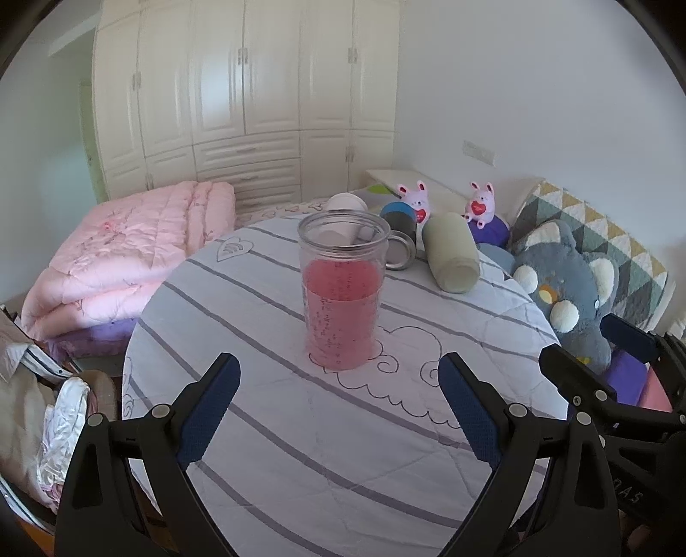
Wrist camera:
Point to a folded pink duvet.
[120, 262]
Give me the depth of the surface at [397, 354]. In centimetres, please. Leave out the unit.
25.3
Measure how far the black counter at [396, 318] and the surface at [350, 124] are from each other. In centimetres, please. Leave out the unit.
no black counter in this image
